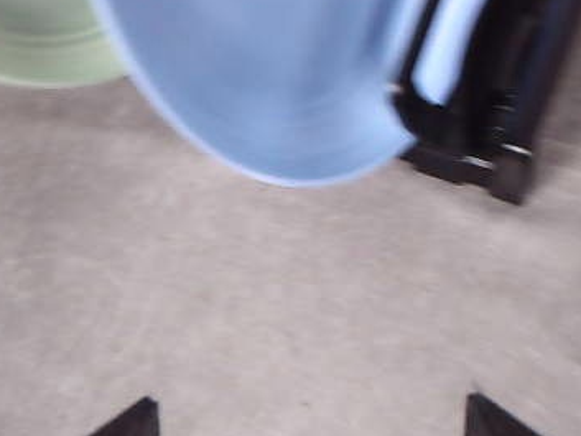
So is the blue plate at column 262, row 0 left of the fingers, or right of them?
left

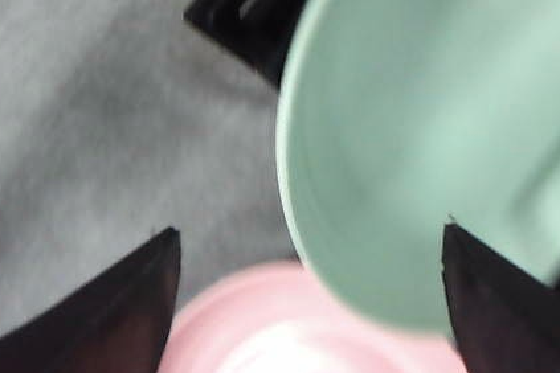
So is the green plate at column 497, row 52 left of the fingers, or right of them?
right

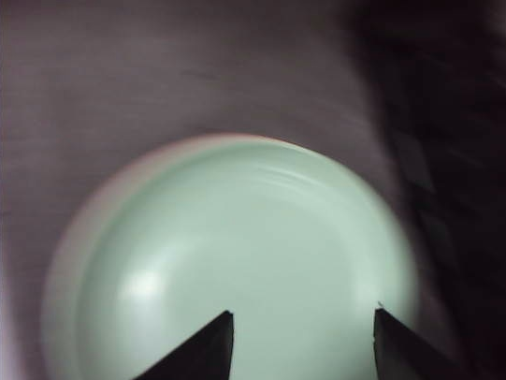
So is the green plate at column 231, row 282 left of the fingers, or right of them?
left

